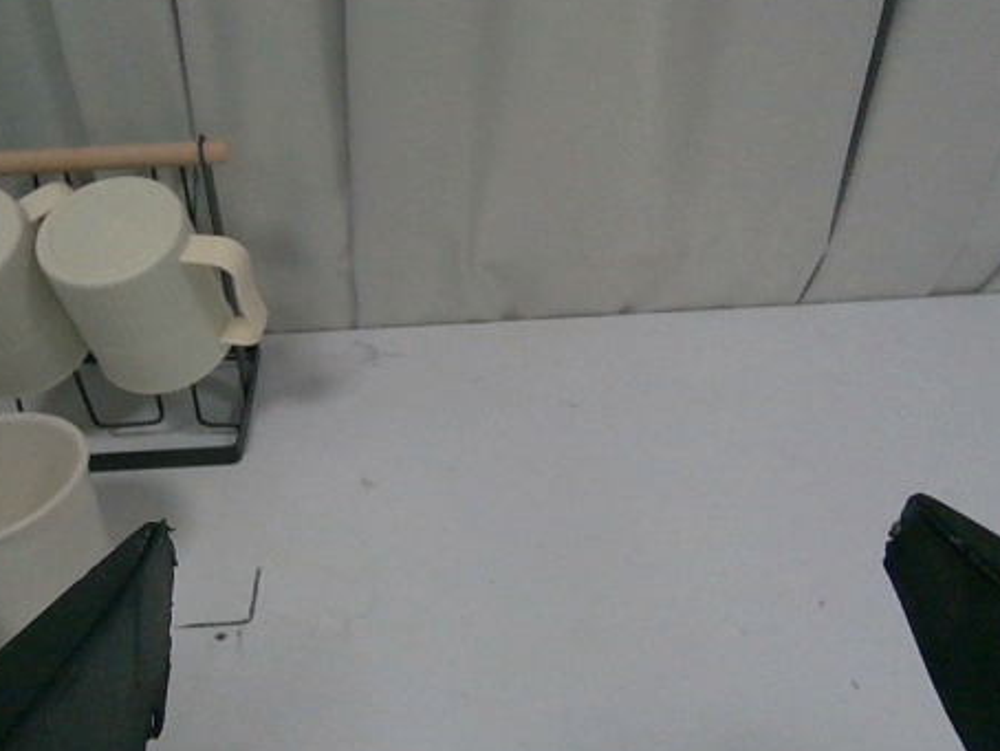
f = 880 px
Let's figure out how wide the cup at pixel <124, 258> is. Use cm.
8.6 cm.
